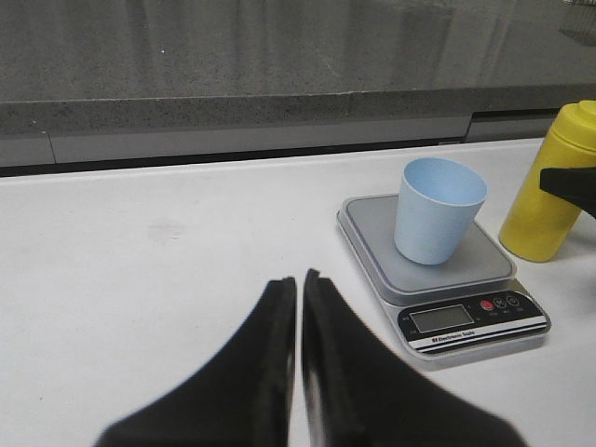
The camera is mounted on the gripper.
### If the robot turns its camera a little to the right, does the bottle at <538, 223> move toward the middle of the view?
Yes

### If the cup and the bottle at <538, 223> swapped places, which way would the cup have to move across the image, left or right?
Right

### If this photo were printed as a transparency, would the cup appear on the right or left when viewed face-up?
Right

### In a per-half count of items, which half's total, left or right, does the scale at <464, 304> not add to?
Left

